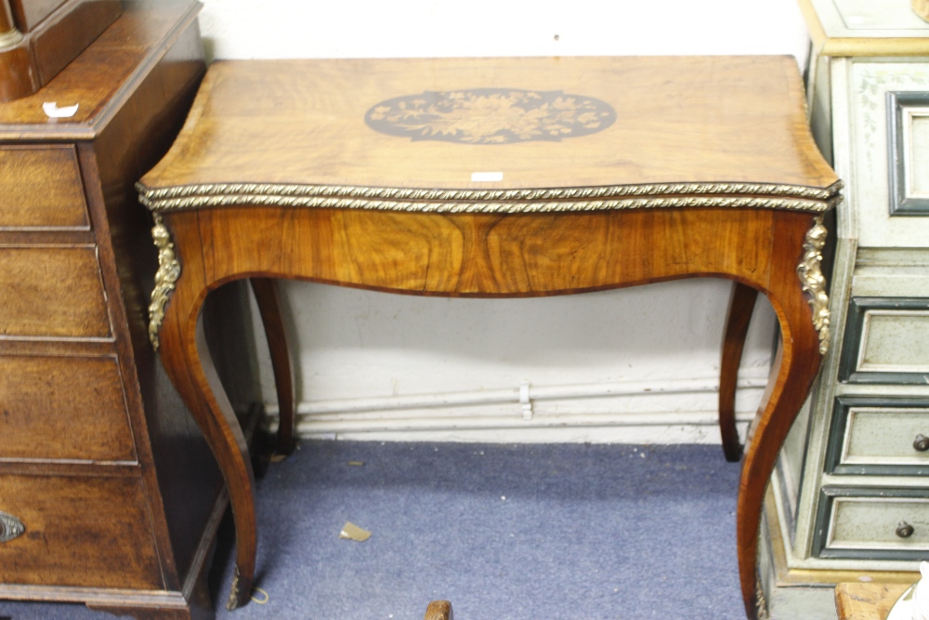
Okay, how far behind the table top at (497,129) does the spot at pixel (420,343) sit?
60 cm.

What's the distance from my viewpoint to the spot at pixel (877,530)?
218 cm.

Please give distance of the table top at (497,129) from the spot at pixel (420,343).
69 cm.

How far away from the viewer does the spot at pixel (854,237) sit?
193 cm.

